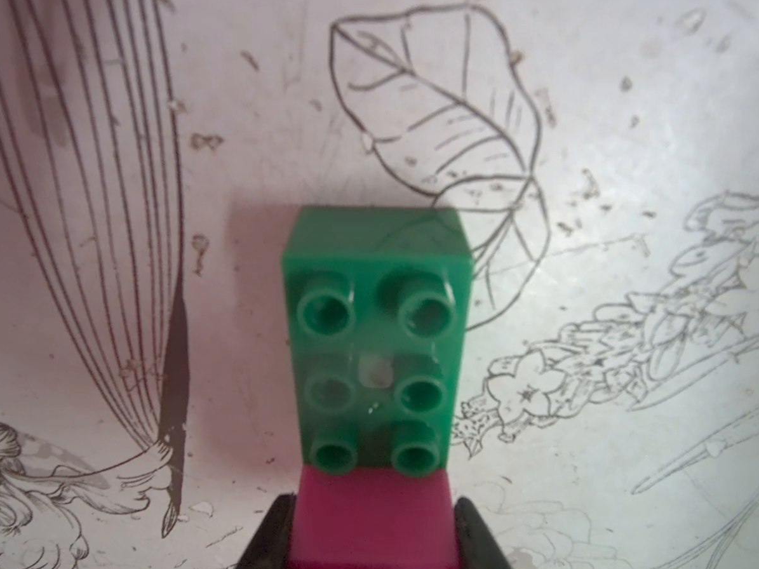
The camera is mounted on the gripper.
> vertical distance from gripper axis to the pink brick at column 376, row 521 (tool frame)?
Up 0.9 centimetres.
